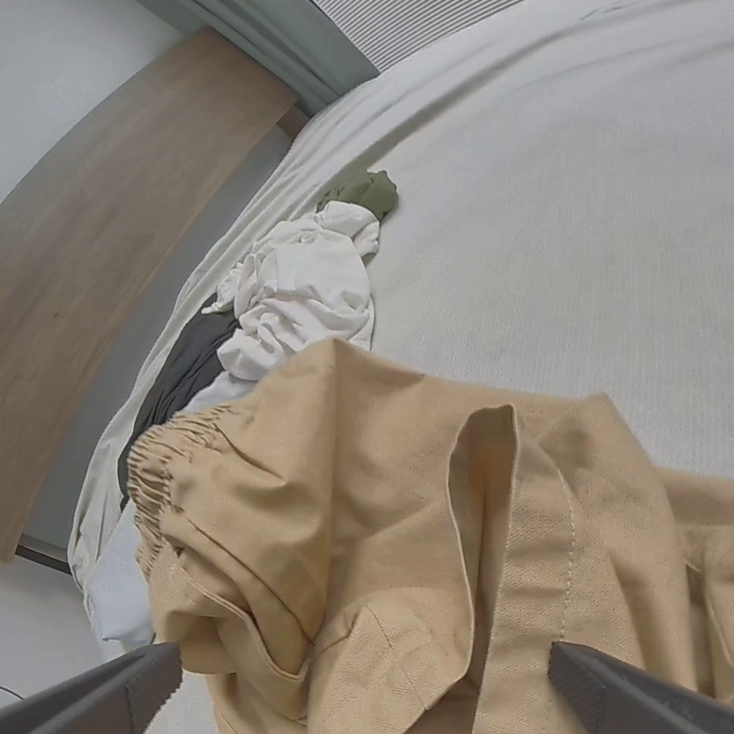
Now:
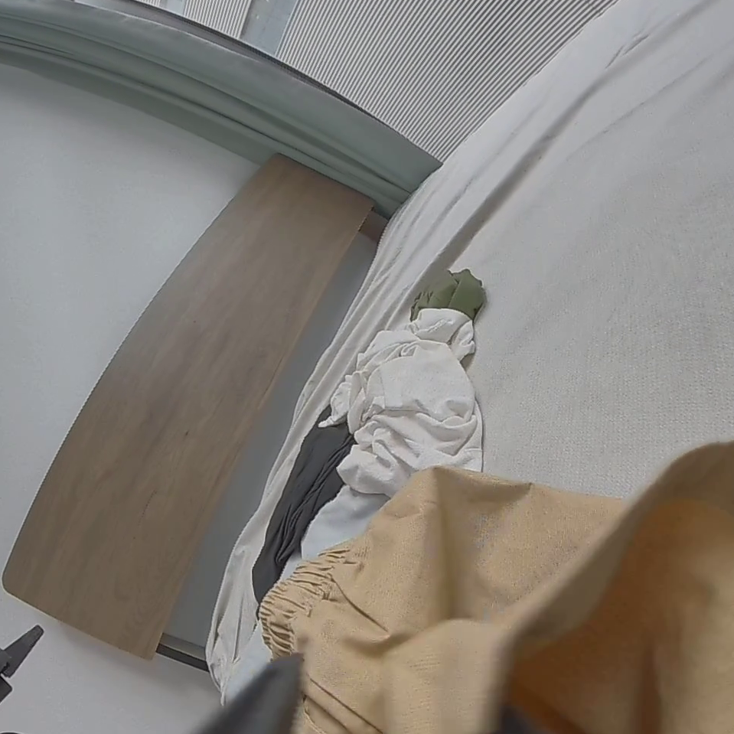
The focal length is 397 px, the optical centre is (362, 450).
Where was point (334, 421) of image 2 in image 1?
[219, 307]
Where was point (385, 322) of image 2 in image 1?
[288, 215]
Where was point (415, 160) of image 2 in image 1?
[353, 64]
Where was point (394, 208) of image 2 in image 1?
[319, 107]
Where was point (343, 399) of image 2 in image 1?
[231, 286]
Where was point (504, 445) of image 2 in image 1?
[393, 340]
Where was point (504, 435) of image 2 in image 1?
[395, 331]
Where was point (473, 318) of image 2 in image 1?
[381, 220]
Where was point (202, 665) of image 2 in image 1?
[63, 567]
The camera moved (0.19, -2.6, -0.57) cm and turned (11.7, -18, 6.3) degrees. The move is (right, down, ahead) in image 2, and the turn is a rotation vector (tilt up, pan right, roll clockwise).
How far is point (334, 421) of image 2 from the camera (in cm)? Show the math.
In image 1: (219, 307)
Lens distortion: too large to triangulate
Depth by eye ≈ 54.9 cm
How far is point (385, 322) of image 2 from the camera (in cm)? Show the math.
In image 1: (288, 215)
Lens distortion: too large to triangulate
Depth by eye ≈ 66.8 cm
